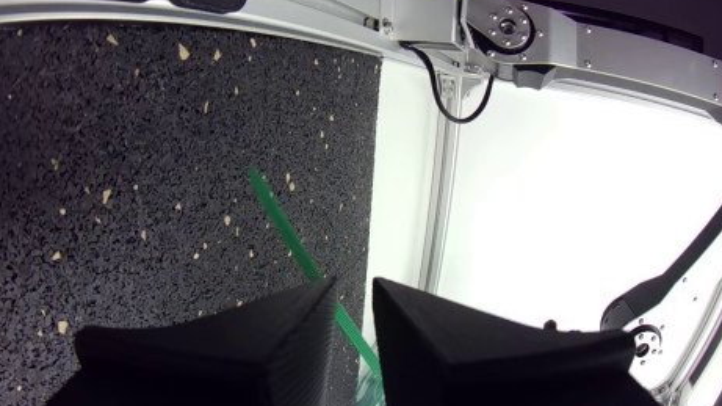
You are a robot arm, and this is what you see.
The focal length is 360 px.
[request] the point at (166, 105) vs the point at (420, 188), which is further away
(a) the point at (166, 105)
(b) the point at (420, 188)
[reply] (b) the point at (420, 188)
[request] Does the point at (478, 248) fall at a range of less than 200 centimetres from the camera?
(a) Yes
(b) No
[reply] (a) Yes
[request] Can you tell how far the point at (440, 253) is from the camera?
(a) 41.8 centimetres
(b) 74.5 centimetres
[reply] (b) 74.5 centimetres
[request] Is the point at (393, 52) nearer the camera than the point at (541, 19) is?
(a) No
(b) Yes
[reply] (a) No
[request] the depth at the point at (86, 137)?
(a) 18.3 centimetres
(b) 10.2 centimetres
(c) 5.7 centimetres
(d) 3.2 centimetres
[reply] (b) 10.2 centimetres
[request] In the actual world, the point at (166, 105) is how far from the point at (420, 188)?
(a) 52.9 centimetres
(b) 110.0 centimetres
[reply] (a) 52.9 centimetres
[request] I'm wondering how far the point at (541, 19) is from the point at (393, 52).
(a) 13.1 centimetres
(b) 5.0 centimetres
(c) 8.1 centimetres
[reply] (a) 13.1 centimetres
